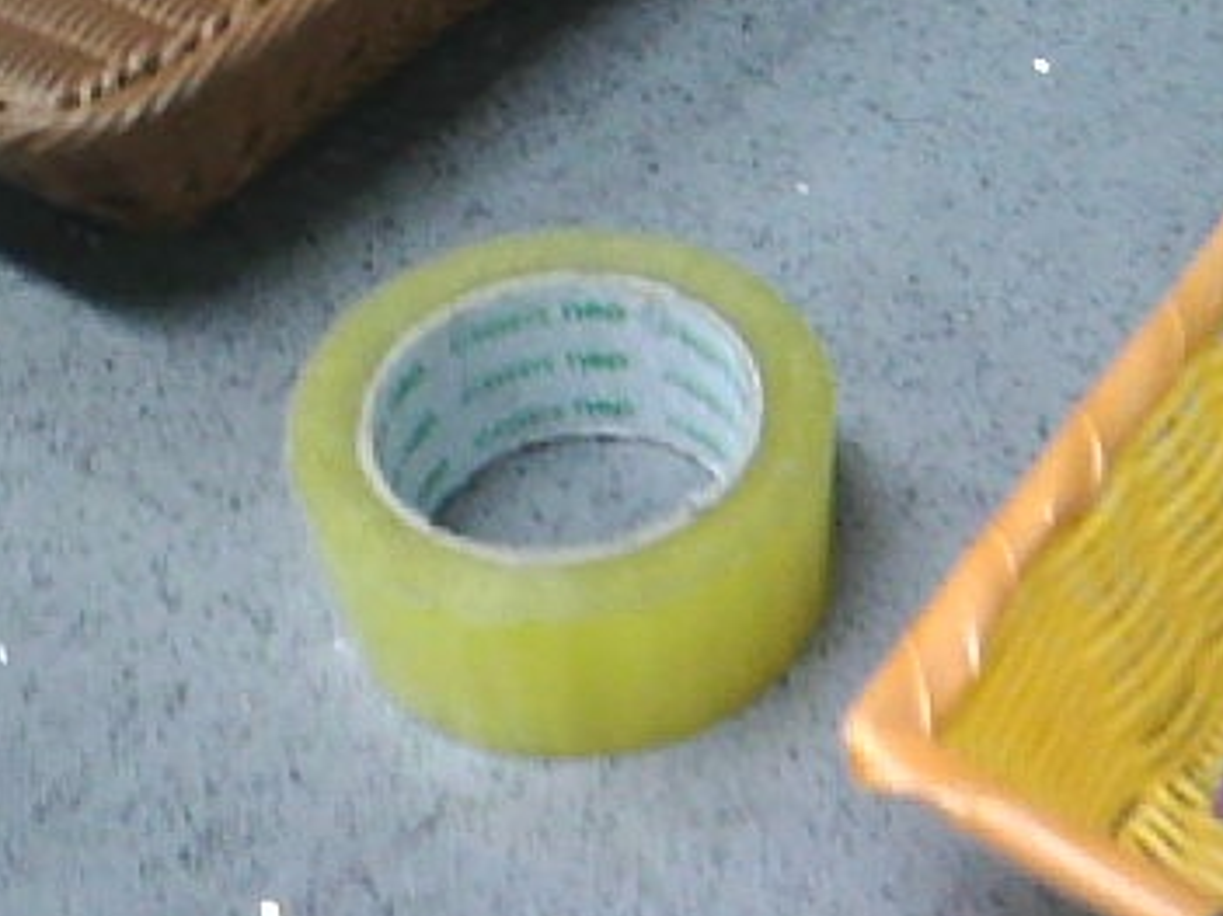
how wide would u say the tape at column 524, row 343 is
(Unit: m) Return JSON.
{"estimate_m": 0.10}
